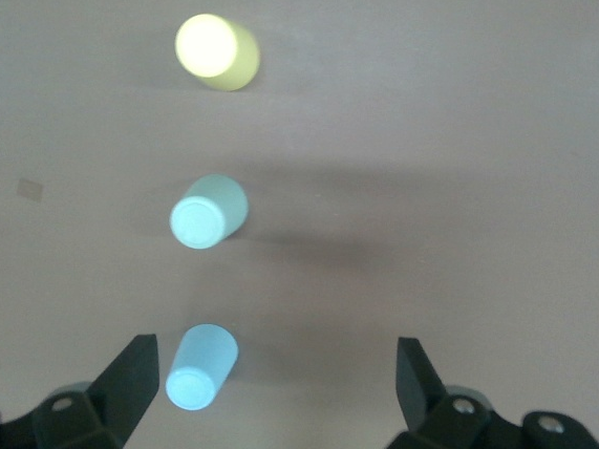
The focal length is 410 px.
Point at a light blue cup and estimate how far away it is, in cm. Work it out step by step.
Position in the image: (207, 354)
Endpoints: (180, 407), (220, 327)
Span in the image = √((220 − 180)² + (407 − 327)²) = 89 px
Real span ≈ 10.1 cm
Depth = focal length × real span / span in the image = 410 × 10.1 / 89 = 46.5 cm
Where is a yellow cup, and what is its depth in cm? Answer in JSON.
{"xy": [216, 49], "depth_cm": 36.8}
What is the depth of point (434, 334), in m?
0.524
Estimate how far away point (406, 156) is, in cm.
47.5
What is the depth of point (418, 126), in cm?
46.7
